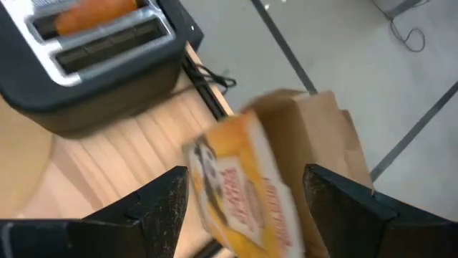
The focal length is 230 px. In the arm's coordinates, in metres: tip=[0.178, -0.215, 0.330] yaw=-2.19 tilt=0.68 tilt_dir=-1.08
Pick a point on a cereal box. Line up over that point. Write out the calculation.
Cereal box: at (250, 187)
Going straight down, the gripper lands at: (169, 182)
Error right in the picture ≈ 0.054 m
Error up in the picture ≈ -0.008 m
Picture right, in the arm's axes = (cos(yaw), sin(yaw)) = (cos(-2.19), sin(-2.19)) = (-0.580, -0.814)
Picture up, in the arm's axes = (-sin(yaw), cos(yaw)) = (0.814, -0.580)
Move = error right · picture right + error up · picture up = 0.054 · (-0.580, -0.814) + (-0.008) · (0.814, -0.580) = (-0.038, -0.039) m
Goal = tip + move = (0.178, -0.215) + (-0.038, -0.039) = (0.140, -0.254) m
Distance to move = √((-0.038)² + (-0.039)²) = 0.054 m
Lined up before moving (within 0.02 m)? 0.054 ≥ 0.02, so no
